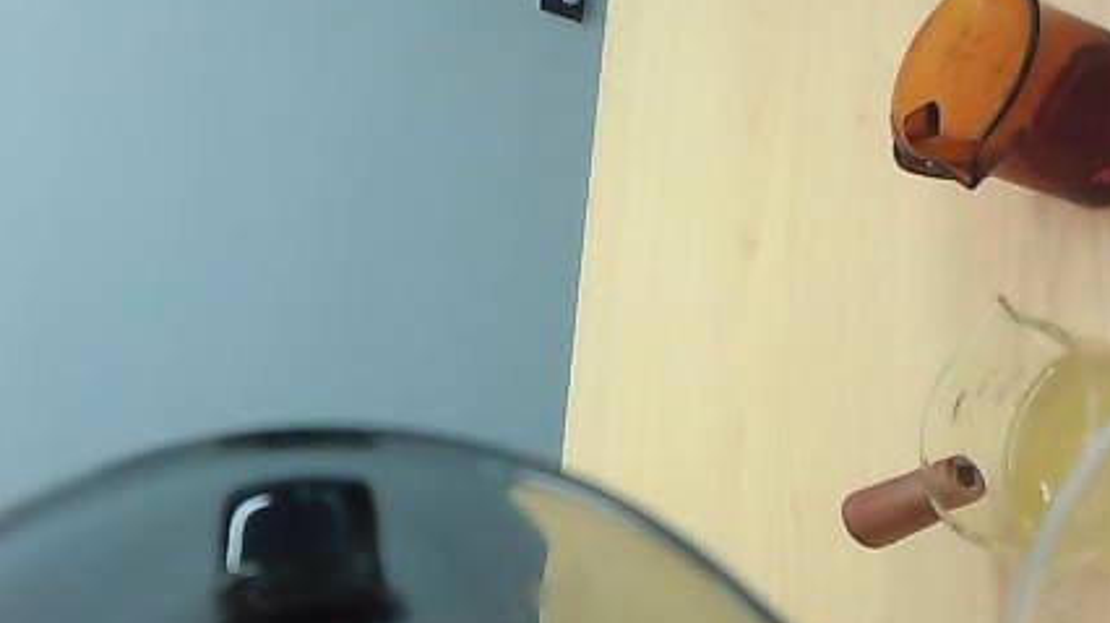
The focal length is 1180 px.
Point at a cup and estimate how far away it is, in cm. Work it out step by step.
Pixel: (1014, 89)
Opposite edges: (1018, 184), (1063, 12)
Apparent size = √((1063 - 1018)² + (184 - 12)²) = 178 px
Real size ≈ 4.9 cm
Distance from the camera = focal length · real size / apparent size = 1180 · 4.9 / 178 = 32.5 cm
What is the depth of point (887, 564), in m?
0.417
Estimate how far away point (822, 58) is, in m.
0.539
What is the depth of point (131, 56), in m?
1.797
